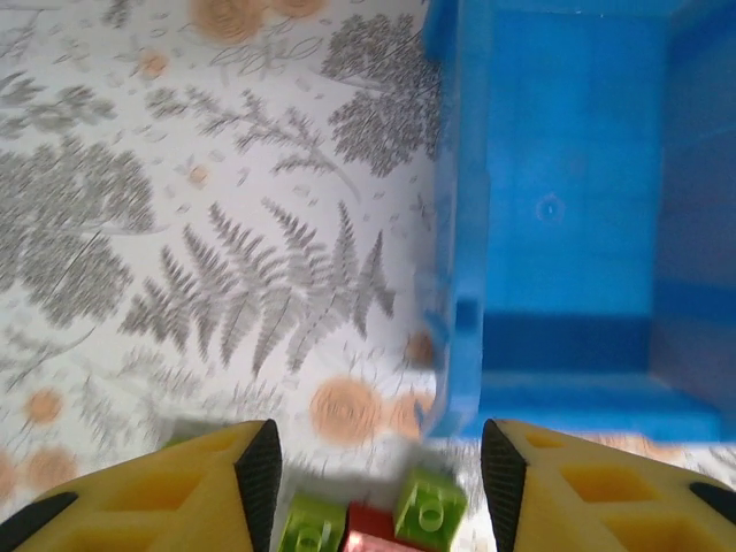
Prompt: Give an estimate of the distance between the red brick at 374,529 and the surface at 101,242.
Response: 8.7 in

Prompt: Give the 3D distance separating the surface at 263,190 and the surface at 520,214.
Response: 5.8 in

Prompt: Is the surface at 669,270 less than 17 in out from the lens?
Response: yes

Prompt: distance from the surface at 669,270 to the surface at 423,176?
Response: 5.8 in

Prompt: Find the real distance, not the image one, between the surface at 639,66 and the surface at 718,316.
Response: 5.7 in

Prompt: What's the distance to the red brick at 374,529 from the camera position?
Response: 9.5 in

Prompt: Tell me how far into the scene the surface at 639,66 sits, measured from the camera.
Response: 9.9 in

